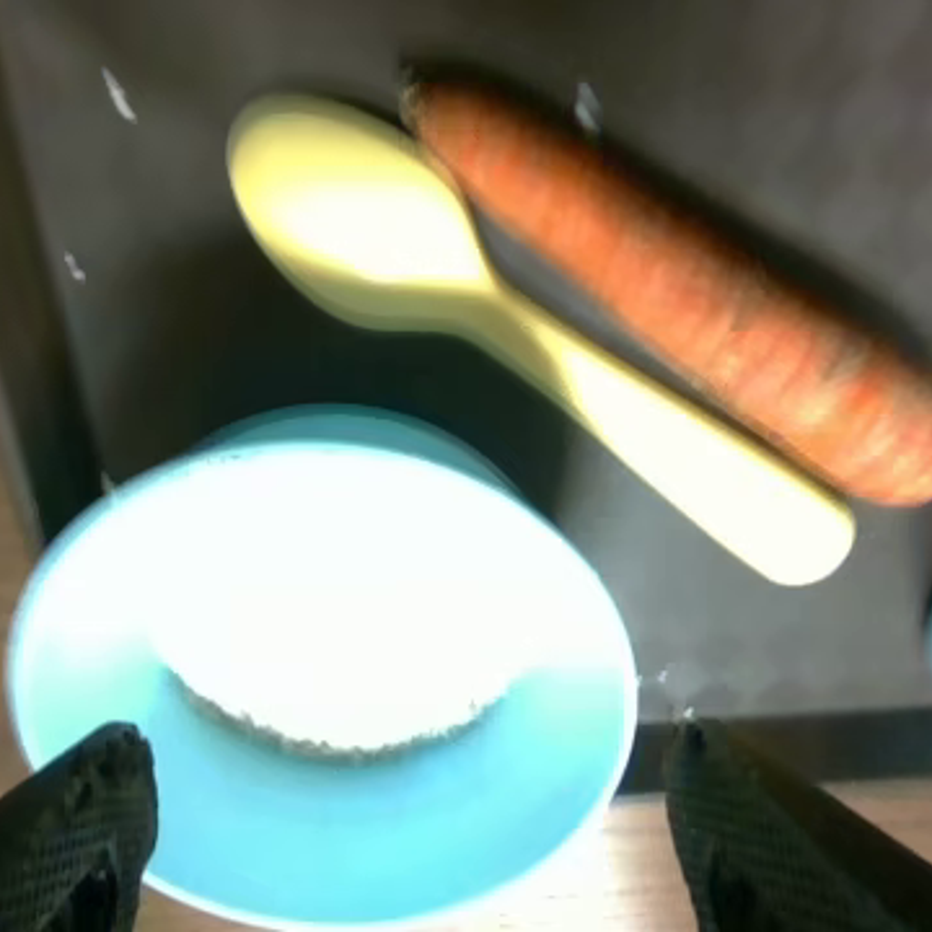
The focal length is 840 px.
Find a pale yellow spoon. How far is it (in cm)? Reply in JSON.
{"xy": [358, 218], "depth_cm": 15.9}
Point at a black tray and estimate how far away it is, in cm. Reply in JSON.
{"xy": [922, 141], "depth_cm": 15.9}
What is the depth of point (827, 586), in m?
0.203
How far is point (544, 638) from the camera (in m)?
0.196
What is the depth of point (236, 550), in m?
0.193
